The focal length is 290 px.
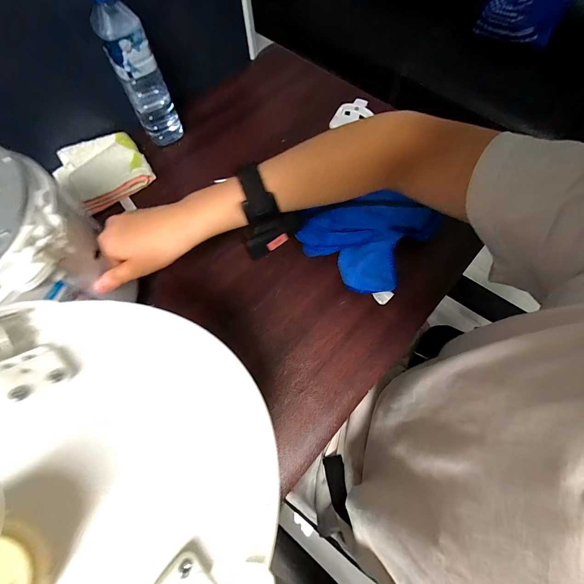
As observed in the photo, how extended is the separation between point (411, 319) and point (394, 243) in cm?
10.9

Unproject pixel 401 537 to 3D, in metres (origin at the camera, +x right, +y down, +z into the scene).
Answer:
(0.096, 0.216, 0.256)

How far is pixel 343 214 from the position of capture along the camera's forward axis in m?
0.41

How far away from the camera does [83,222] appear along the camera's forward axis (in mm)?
321

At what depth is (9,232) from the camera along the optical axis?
0.23 metres

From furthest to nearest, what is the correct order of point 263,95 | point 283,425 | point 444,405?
point 263,95 → point 283,425 → point 444,405

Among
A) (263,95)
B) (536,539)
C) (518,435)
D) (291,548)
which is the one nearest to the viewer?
(536,539)

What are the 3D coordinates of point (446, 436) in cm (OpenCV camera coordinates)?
(13.8, 12.9, 25.9)

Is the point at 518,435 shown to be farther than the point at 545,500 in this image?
Yes

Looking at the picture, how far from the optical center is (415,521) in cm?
25.0

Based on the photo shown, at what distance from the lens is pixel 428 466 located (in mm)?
267

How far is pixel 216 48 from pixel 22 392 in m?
0.70

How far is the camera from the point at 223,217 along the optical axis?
0.943ft

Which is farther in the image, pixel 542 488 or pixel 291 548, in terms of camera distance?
pixel 291 548

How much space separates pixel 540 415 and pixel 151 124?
624 mm

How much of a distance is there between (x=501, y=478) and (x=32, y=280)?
373 millimetres

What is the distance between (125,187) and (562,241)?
560 millimetres

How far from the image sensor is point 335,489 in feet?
1.47

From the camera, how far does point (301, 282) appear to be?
0.42 metres

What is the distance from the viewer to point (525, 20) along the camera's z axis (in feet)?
3.35

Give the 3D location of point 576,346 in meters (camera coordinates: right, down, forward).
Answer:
(0.180, 0.034, 0.183)

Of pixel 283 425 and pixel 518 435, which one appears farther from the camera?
pixel 283 425

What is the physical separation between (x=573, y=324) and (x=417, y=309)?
215 mm
